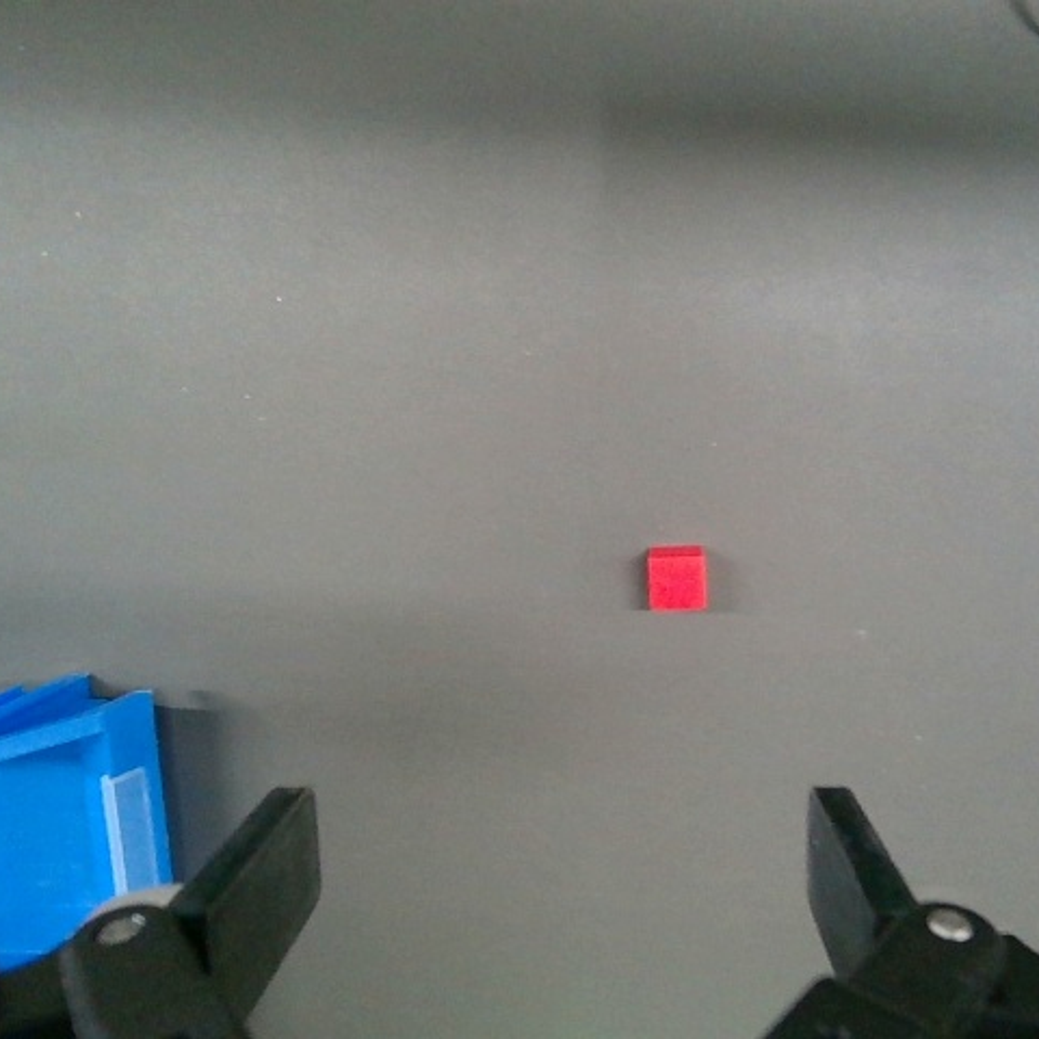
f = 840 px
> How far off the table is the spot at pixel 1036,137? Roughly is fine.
0mm
